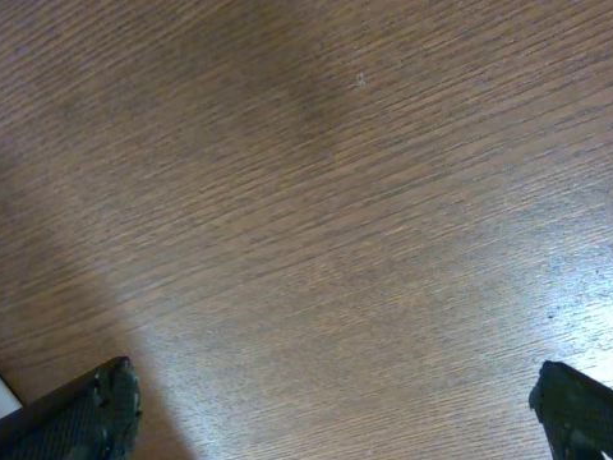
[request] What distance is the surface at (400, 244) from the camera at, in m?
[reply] Its depth is about 0.172 m.
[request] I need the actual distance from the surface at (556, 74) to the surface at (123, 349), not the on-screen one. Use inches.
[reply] ~9.0 in
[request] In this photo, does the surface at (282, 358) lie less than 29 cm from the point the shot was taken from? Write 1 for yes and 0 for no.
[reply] 1
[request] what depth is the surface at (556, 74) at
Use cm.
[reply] The camera is 14.2 cm from the surface at (556, 74).
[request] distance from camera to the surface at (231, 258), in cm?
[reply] It's 18.8 cm away.
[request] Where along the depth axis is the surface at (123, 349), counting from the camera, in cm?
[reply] About 21.5 cm.
